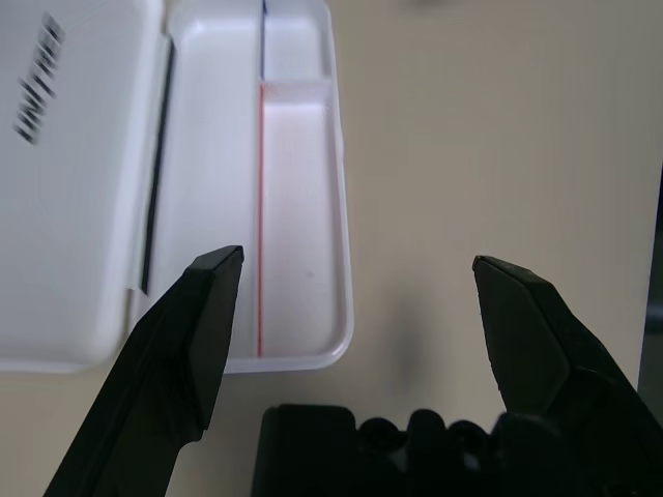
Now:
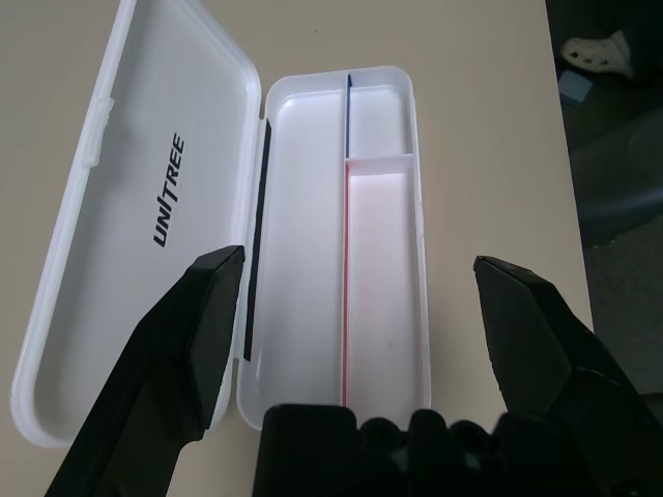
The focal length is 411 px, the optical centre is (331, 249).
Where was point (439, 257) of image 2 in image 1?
hidden
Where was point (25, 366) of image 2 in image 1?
out of view
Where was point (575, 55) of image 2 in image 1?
hidden
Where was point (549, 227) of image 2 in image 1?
[620, 316]
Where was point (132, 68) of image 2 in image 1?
out of view
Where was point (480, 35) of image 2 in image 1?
[604, 79]
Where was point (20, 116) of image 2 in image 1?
out of view
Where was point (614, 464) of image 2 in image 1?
on the gripper
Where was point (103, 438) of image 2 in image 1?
on the gripper
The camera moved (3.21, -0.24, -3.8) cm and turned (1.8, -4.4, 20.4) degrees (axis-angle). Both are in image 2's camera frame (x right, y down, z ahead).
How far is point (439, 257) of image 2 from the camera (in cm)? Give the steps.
Match in image 1: hidden, so can't triangulate
Depth ≈ 20.7 cm
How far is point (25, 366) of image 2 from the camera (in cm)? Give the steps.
Match in image 1: out of view, so can't triangulate
Depth ≈ 11.9 cm
